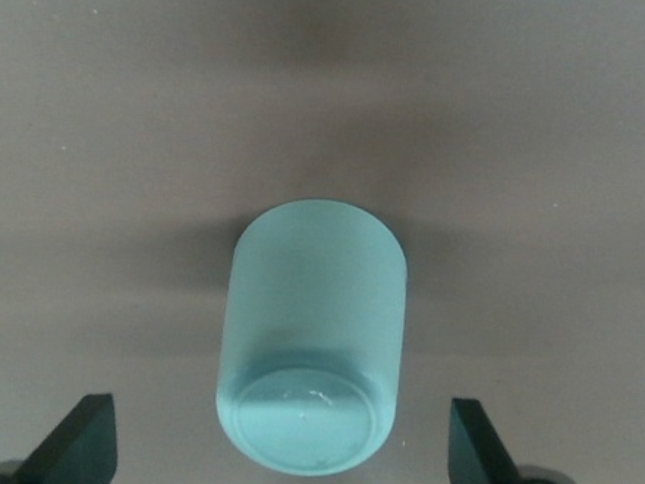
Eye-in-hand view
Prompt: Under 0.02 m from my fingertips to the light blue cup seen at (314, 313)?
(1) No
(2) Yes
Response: 1

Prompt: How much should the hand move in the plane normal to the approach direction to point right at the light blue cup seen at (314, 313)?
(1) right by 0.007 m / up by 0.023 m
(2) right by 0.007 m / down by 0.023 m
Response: 1

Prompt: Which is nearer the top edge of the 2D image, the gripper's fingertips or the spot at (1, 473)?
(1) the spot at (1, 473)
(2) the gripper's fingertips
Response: 2

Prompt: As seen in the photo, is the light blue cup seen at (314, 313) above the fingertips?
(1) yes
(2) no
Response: 1

